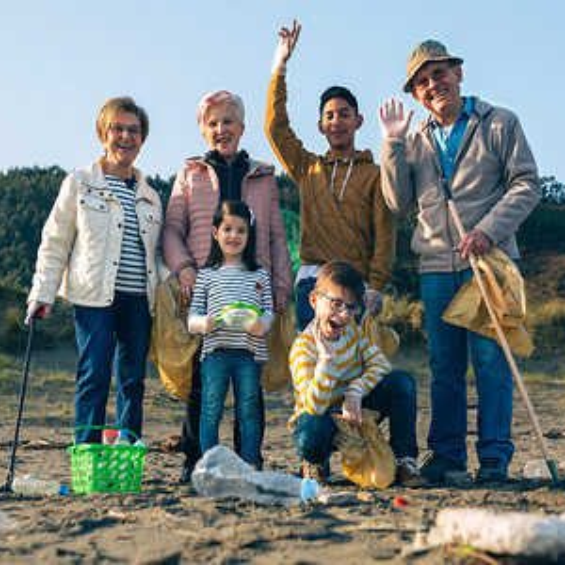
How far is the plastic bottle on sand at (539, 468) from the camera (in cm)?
439.1
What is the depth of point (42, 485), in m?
4.07
